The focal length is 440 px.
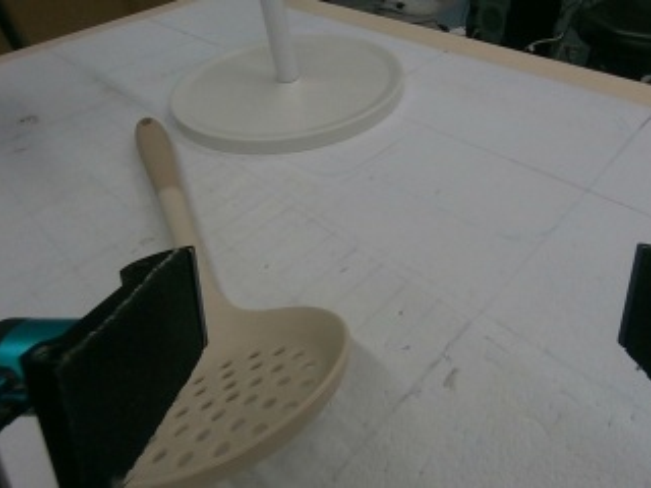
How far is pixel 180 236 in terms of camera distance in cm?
27.0

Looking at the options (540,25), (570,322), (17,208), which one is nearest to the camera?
(570,322)

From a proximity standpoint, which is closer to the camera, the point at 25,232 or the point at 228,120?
the point at 25,232

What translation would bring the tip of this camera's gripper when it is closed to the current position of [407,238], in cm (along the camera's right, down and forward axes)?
(3.0, -0.9, 14.4)

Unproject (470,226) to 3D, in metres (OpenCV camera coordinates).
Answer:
(0.086, -0.010, 0.255)

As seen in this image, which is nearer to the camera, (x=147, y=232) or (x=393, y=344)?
(x=393, y=344)

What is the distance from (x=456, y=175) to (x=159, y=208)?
0.200 metres

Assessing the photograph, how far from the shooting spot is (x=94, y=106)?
1.401 feet

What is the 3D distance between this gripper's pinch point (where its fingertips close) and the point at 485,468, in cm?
10.4

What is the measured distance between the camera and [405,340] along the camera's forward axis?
0.681 feet

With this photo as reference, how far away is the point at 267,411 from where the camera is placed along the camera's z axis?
14.9 cm

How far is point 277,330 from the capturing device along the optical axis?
20.4 centimetres

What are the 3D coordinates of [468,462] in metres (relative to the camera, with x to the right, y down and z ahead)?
(0.055, 0.084, 0.166)

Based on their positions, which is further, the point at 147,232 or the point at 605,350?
the point at 147,232

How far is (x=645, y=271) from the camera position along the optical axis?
0.078m

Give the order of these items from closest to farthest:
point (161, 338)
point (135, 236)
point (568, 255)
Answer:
point (161, 338) → point (568, 255) → point (135, 236)

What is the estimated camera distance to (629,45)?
3.000ft

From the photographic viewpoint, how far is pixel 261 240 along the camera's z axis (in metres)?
0.269

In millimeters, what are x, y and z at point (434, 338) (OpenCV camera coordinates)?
(52, 45, 206)

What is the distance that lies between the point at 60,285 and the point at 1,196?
0.124 metres

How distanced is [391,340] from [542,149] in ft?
0.625

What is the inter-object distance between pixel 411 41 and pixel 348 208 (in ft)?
0.914

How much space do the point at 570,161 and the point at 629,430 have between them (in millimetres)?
185

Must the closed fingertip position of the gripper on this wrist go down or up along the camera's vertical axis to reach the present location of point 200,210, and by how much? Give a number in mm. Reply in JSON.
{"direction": "up", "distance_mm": 28}

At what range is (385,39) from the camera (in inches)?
18.81

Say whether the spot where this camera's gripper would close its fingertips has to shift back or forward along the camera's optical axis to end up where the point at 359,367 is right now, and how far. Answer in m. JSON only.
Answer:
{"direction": "forward", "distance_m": 0.090}

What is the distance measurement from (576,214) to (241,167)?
0.744 ft
